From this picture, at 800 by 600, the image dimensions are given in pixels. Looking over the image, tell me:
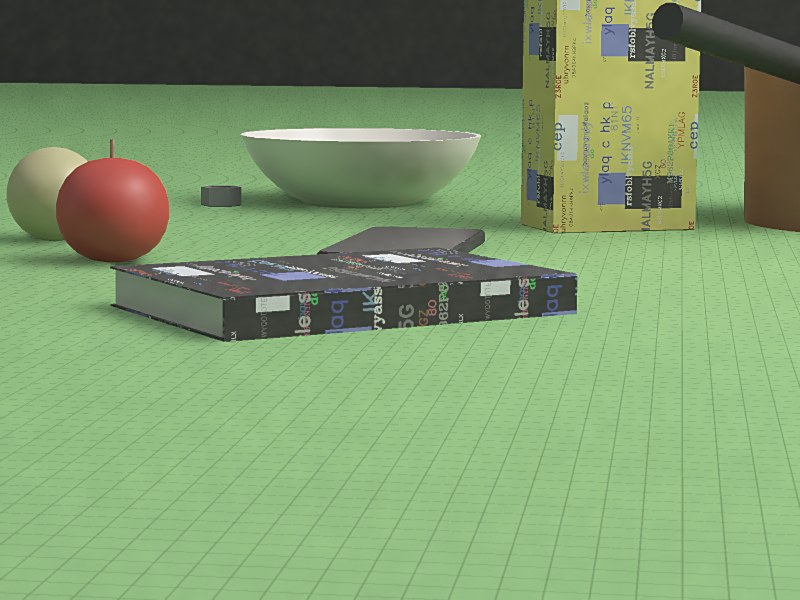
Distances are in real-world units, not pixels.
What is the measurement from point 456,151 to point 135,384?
28.67 inches

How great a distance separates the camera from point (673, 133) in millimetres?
1321

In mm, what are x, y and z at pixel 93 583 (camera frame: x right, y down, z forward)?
(-73, 68, 488)

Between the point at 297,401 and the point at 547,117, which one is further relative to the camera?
the point at 547,117

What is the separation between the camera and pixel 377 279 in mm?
917

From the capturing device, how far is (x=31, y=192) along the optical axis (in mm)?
1209

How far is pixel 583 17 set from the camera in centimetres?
129.2

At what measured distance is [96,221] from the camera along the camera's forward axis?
3.618 ft

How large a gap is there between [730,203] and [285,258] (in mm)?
622

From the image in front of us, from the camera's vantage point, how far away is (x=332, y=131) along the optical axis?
1585mm

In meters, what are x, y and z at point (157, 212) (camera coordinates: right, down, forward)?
(-0.132, -0.048, 1.117)

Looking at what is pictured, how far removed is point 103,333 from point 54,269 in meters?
0.232

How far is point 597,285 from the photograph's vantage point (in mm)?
1050

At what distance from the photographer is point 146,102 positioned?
3.323 meters

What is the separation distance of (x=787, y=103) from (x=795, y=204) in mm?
66

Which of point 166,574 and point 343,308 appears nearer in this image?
point 166,574

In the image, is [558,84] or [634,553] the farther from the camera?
[558,84]
